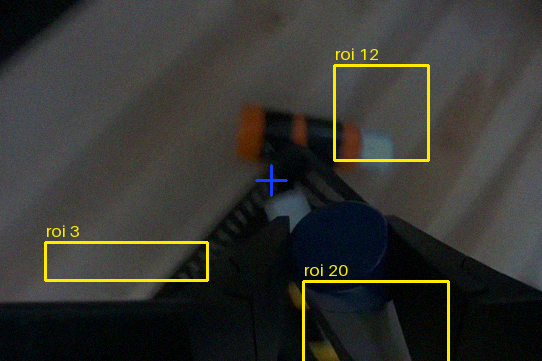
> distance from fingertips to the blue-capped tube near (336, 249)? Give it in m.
0.021 m
